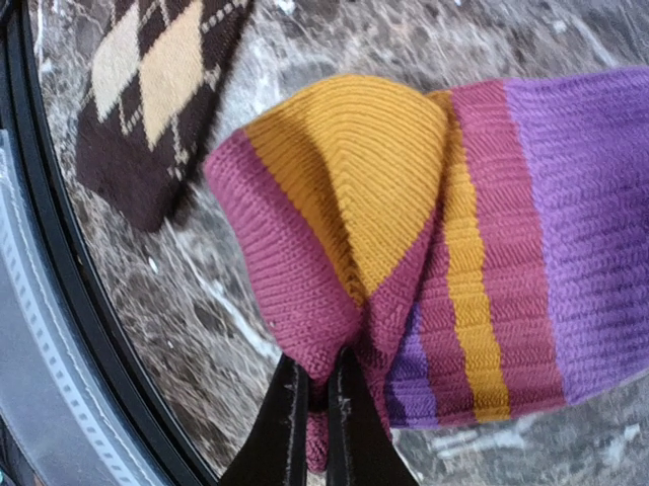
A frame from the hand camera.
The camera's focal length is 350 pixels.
Question: Let me check the distance from the fabric at (405, 203) to the spot at (261, 330). A rough figure will do. Say it as you would aloud.
Answer: Sixty-eight millimetres.

Question: Depth to the fabric at (405, 203), please. A rough figure will do. Say it as you would aloud.
Answer: Sixty-nine millimetres.

Question: Could you estimate how far the spot at (192, 329) is from the camera? A rough figure will do. Say it as you would aloud.
Answer: One hundred twenty-five millimetres.

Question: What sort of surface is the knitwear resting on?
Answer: The knitwear is on a grey marbled stone-like surface.

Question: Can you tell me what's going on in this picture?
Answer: A black gripper is pinching a colorful striped knit item above a marbled surface, with another patterned knit item lying nearby.

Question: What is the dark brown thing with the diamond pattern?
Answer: an argyle sock

